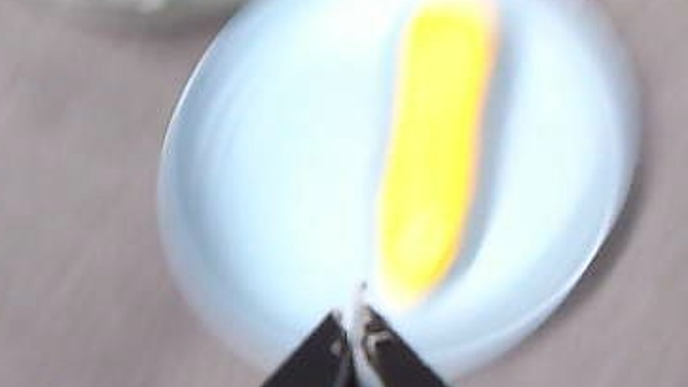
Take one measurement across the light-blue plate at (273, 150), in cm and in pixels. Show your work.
Physical size ~ 20.3 cm
Edge pixels: (167, 138), (633, 166)
Size in pixels = sqrt((633 - 167)**2 + (166 - 138)**2) = 467 px
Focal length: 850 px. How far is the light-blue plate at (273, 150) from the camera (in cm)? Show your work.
Depth = focal length * physical size / size in pixels = 850 * 20.3 / 467 = 36.9 cm
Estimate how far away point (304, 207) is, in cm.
38.1
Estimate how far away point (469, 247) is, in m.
0.360
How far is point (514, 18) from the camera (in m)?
0.401
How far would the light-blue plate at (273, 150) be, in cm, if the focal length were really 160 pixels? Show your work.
Depth = focal length * physical size / size in pixels = 160 * 20.3 / 467 = 7.0 cm
